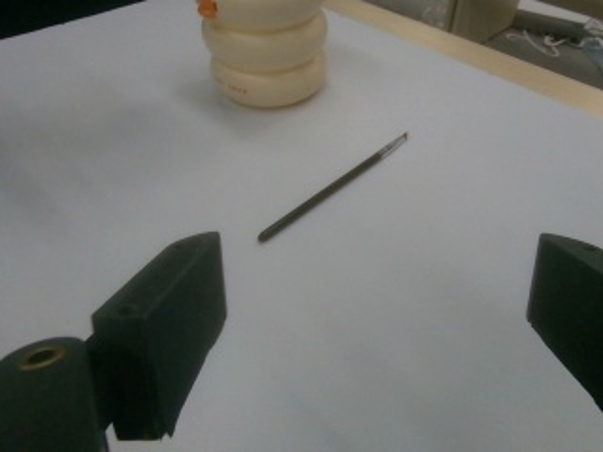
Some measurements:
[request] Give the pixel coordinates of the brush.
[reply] <332, 189>
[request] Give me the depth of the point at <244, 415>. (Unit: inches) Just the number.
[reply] 7.6
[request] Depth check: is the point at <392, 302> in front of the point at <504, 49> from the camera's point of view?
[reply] Yes
